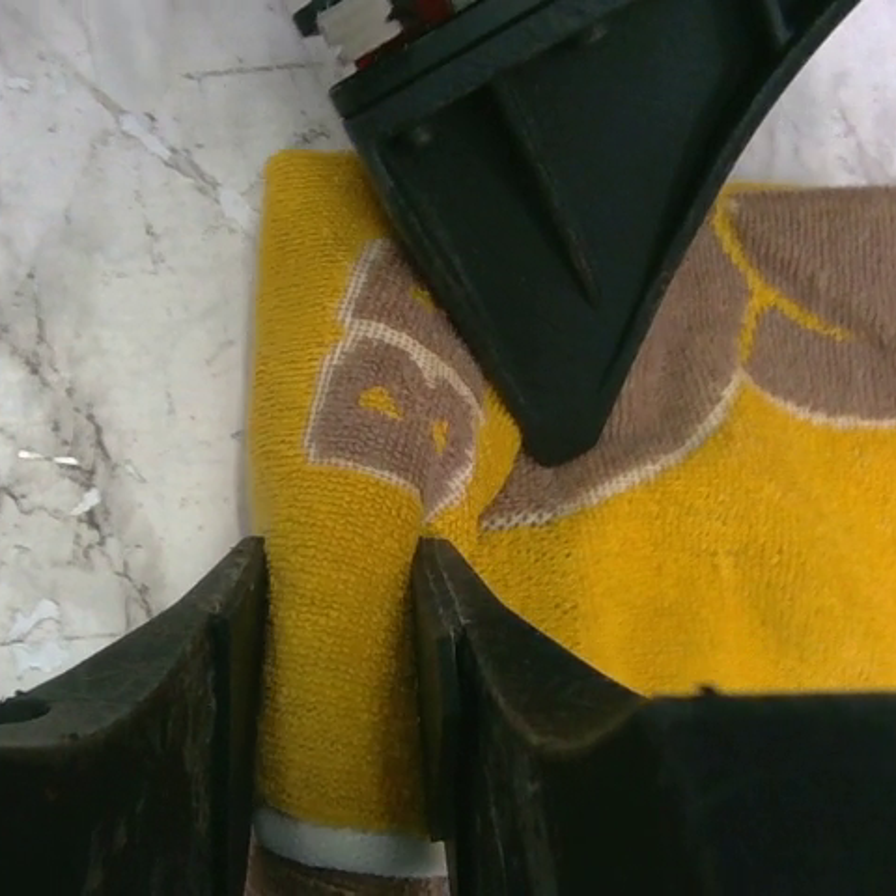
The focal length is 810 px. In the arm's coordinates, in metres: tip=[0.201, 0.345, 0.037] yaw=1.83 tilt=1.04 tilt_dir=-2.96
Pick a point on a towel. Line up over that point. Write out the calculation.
Towel: pixel (822, 523)
Where the gripper would land: (344, 553)
Error right in the image ~ 0.102 m
Error up in the image ~ 0.006 m
Image right, in the arm's axes = (cos(yaw), sin(yaw)) = (cos(1.83), sin(1.83)) = (-0.256, 0.967)
Image up, in the arm's axes = (-sin(yaw), cos(yaw)) = (-0.967, -0.256)
Move = error right * image right + error up * image up = 0.102 * (-0.256, 0.967) + 0.006 * (-0.967, -0.256) = (-0.032, 0.097) m
Goal = tip + move = (0.201, 0.345) + (-0.032, 0.097) = (0.169, 0.442) m
Distance to move = sqrt((-0.032)**2 + 0.097**2) = 0.102 m
Lined up before the move (within 0.02 m)? 0.102 >= 0.02, so no
